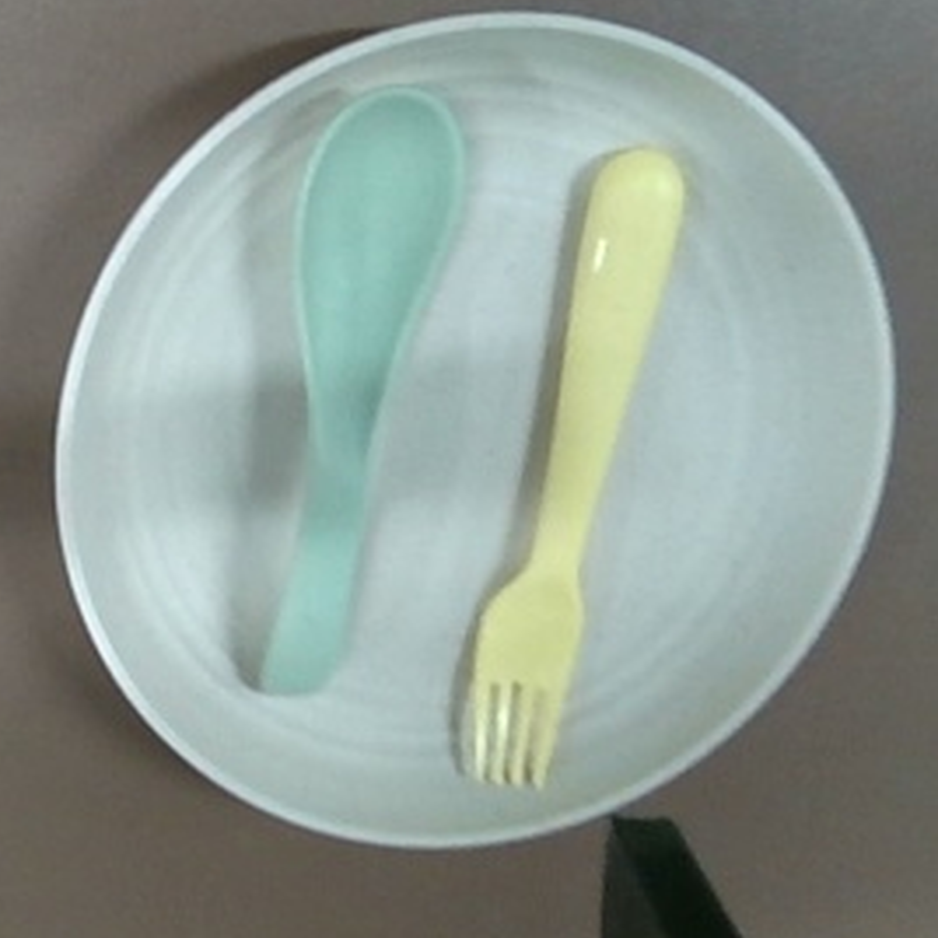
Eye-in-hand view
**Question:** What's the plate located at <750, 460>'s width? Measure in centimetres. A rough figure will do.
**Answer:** 20 cm

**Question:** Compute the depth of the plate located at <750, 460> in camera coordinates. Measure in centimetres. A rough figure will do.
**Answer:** 34 cm

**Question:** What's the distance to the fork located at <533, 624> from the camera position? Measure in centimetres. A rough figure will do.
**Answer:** 34 cm

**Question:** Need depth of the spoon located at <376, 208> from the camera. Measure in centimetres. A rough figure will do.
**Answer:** 30 cm

